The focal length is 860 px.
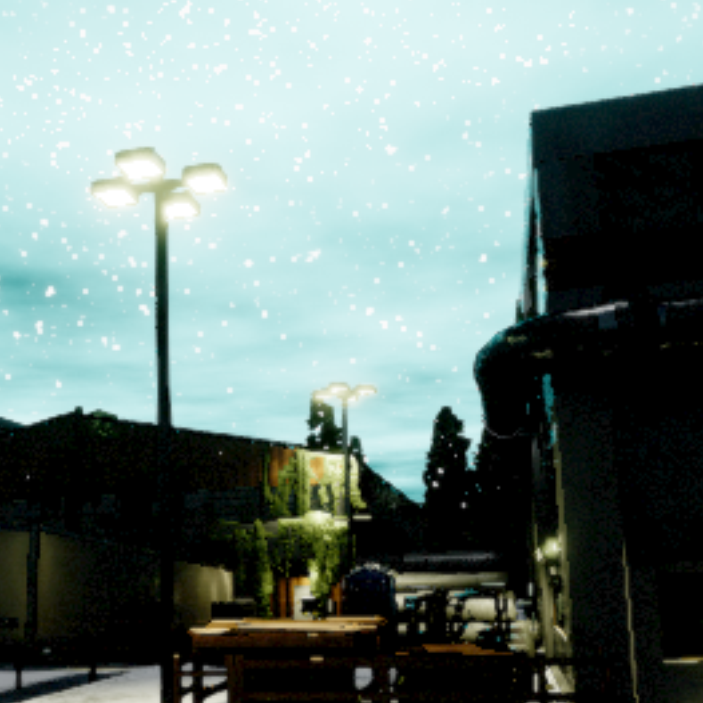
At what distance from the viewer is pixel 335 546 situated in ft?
107

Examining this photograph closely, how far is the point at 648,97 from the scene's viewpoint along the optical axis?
654 inches

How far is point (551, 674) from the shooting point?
2137 cm

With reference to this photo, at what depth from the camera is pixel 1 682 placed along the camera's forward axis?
23153 millimetres

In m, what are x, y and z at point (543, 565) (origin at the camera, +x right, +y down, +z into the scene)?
(5.61, 6.54, 25.24)

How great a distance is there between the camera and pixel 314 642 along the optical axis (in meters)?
14.1

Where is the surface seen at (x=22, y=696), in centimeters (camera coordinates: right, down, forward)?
(-843, 889, 2017)

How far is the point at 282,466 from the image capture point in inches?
1342

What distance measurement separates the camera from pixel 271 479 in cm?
3403

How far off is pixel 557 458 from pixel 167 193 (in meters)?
8.63

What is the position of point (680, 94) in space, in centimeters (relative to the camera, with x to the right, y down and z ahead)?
(571, -432, 1652)

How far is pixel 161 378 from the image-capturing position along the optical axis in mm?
15110

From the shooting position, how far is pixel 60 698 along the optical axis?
1765 centimetres
